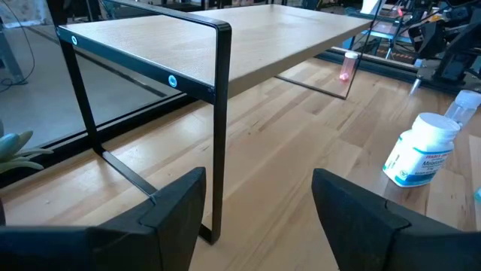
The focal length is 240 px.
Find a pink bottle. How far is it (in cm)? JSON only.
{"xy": [351, 56], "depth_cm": 56.2}
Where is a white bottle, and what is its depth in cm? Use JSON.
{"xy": [425, 145], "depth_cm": 25.7}
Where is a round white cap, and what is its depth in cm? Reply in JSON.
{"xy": [468, 98], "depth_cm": 21.3}
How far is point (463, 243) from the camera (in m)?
0.043
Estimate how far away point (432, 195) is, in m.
0.282
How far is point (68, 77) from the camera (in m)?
2.401
